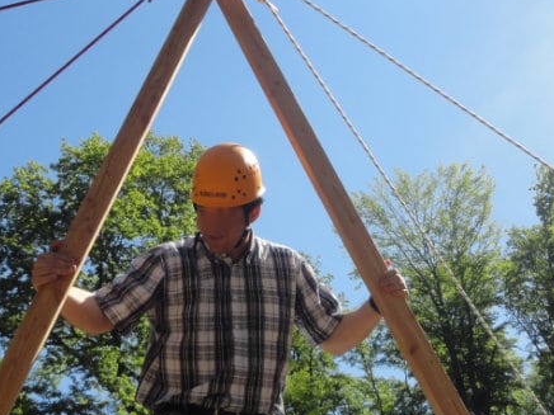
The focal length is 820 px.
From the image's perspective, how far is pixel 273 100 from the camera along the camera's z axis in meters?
4.45

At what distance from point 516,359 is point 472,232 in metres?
3.97

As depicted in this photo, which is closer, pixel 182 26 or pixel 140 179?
pixel 182 26

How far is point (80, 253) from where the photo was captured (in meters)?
3.56

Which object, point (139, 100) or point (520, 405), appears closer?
point (139, 100)

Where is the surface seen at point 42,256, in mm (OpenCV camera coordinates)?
(-1035, 220, 3549)

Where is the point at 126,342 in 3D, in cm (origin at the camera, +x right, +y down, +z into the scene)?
(-361, 323, 1944)

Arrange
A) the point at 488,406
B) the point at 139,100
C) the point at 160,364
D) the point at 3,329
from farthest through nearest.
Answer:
the point at 488,406 → the point at 3,329 → the point at 139,100 → the point at 160,364

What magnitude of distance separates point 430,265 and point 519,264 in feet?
10.5

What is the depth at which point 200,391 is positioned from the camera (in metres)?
3.32

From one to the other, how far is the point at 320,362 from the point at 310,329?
2030 cm

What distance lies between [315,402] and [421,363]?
18714 millimetres

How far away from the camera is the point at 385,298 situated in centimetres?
387

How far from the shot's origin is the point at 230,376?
337 cm

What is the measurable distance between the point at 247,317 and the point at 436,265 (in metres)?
21.7

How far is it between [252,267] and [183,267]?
0.31m

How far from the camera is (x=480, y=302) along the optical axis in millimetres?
25333

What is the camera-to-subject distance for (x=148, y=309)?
142 inches

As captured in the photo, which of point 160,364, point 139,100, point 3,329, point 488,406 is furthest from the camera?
point 488,406

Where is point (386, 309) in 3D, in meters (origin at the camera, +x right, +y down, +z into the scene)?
(0.50, 0.47, 3.85)

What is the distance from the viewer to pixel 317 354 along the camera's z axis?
23.7 m

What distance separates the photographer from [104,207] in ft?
12.4

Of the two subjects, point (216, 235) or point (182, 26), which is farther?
point (182, 26)
